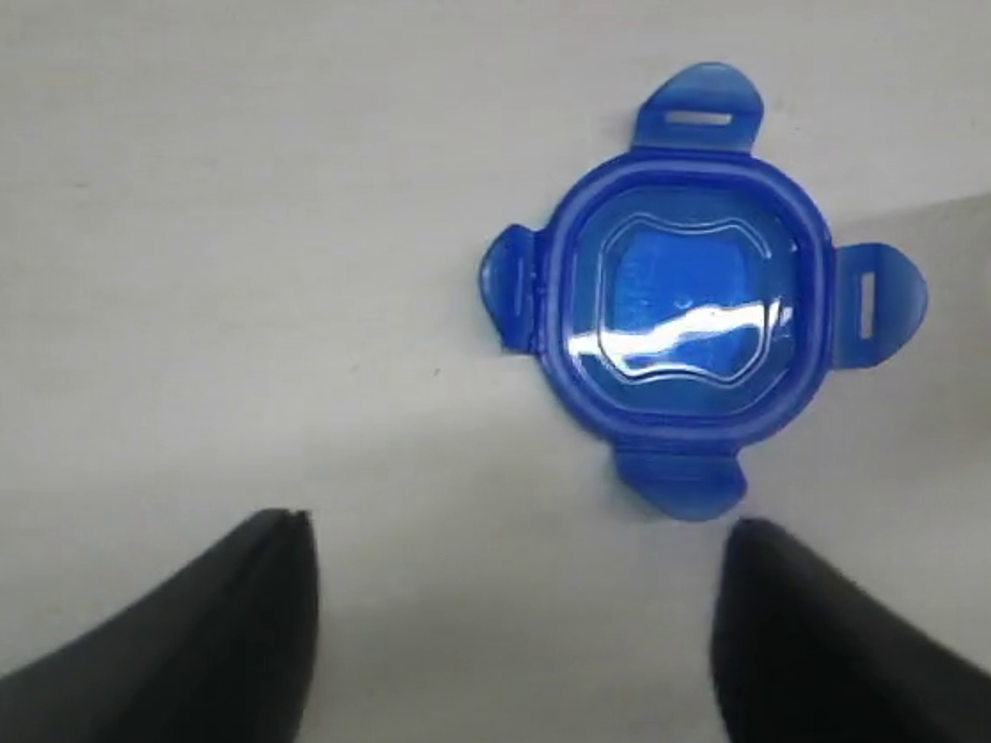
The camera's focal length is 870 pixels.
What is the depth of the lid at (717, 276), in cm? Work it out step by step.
True span ≈ 8.8 cm
Edge pixels: (570, 412), (806, 195)
Span in the image = √((806 - 570)² + (412 - 195)²) = 321 px
Distance from the camera = focal length · true span / span in the image = 870 · 8.8 / 321 = 23.9 cm
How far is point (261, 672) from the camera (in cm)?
9.8
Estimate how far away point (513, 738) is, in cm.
23.2
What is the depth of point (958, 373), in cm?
24.2
